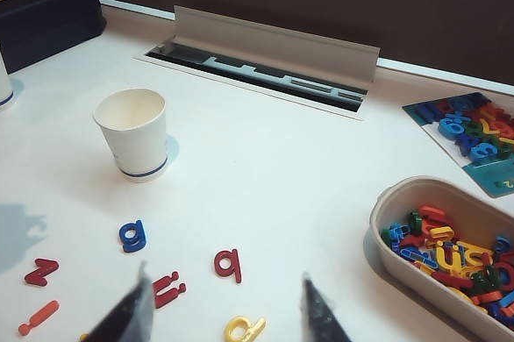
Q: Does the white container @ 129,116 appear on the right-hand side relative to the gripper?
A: No.
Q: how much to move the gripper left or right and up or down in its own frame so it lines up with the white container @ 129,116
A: Left by 5.9 inches, then down by 5.6 inches.
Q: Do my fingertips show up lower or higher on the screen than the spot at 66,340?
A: Higher.
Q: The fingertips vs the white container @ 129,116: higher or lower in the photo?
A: Lower.
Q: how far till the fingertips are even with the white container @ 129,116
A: Approximately 13.0 inches.
